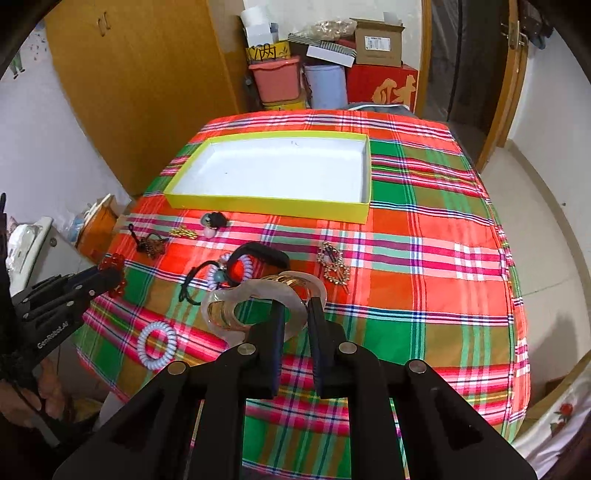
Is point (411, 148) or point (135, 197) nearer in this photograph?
point (411, 148)

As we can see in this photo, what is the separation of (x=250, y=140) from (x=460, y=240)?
34.7 cm

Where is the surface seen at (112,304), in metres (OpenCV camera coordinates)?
(-0.247, 0.077, 0.229)

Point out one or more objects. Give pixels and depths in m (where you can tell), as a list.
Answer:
- pearly hair clip [259, 299]
- empty yellow tray [273, 205]: 0.253 m
- plaid tablecloth [425, 281]: 0.200 m

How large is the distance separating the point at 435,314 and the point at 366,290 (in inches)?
2.93

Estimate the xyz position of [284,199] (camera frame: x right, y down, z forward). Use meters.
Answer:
(-0.011, -0.051, 0.241)

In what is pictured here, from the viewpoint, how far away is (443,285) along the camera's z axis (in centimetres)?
19.3

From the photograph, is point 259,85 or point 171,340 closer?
point 171,340

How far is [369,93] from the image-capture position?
925mm

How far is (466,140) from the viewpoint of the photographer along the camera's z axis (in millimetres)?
1186

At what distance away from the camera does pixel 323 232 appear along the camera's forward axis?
248mm

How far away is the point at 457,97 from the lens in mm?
1120

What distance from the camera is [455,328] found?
0.167m

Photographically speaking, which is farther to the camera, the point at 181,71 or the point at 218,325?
the point at 181,71

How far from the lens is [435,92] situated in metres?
1.155

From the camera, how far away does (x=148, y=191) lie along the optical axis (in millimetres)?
353

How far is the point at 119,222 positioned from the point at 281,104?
0.896m

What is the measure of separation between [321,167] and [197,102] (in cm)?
68.8
